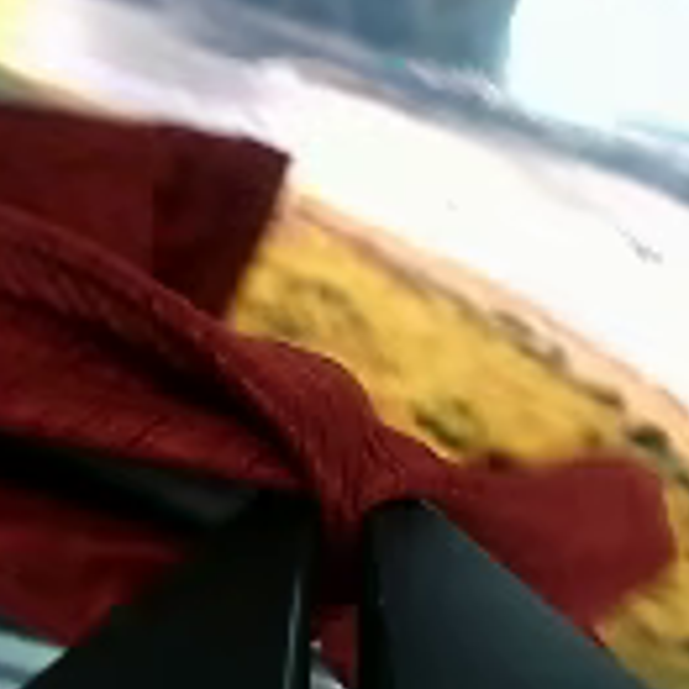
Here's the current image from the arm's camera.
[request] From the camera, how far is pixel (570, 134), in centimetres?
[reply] Estimated at 57.0 cm.
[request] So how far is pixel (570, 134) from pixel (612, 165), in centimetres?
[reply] 2.5 cm
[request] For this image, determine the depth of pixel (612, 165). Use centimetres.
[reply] About 56.6 cm from the camera.
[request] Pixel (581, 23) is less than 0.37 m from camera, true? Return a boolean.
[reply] False
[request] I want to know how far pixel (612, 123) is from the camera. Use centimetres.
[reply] Roughly 57.0 cm from the viewpoint.
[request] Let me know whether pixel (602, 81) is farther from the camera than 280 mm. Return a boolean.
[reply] True
